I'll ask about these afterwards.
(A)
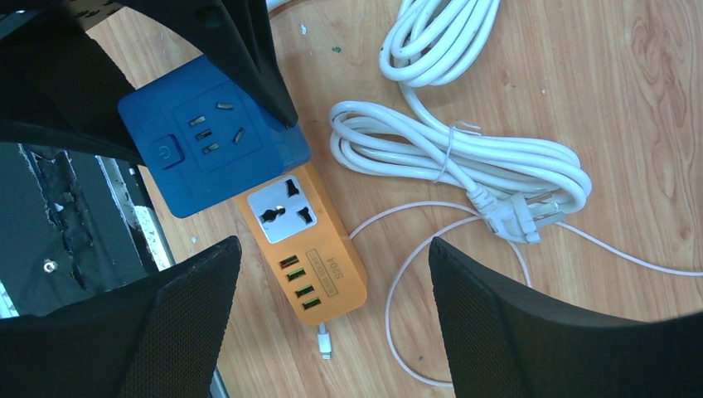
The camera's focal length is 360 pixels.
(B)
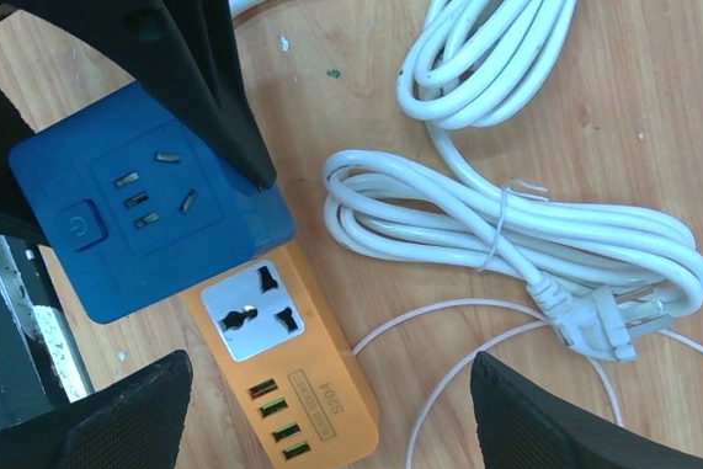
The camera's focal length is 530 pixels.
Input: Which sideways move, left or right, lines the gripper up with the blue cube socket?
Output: Left
